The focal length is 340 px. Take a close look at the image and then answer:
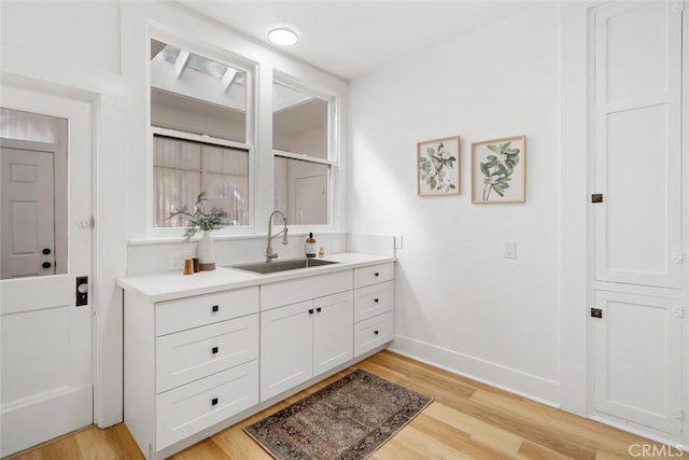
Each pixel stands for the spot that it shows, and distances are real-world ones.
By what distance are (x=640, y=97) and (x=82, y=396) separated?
144 inches

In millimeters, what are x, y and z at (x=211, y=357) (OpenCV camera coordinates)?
(-720, 688, 1820)

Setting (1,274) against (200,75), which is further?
(200,75)

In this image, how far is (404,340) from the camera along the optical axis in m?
3.05

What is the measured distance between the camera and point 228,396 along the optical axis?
6.23 feet

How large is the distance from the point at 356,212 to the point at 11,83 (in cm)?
257

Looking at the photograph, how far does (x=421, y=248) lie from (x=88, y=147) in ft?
8.07

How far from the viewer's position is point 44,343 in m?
1.88

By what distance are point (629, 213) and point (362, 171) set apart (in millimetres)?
2106

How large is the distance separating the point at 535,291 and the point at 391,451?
1.42 m

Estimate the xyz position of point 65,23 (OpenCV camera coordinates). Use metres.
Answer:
(-1.55, -1.15, 1.87)

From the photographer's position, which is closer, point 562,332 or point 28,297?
point 28,297

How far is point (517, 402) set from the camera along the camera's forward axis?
2.26 meters

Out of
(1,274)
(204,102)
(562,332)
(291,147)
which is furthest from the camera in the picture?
(291,147)

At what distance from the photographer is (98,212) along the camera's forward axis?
1.97 m

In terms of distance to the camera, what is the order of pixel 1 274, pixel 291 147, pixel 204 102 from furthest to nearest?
pixel 291 147 > pixel 204 102 > pixel 1 274

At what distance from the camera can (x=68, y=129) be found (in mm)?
1938

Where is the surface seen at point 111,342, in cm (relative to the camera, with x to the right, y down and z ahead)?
(-139, 67, 200)

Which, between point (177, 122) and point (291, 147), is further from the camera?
point (291, 147)

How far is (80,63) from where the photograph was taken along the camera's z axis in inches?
74.2

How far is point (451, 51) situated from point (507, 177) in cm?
115

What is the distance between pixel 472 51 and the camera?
2.60 m

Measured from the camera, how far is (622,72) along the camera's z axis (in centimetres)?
195
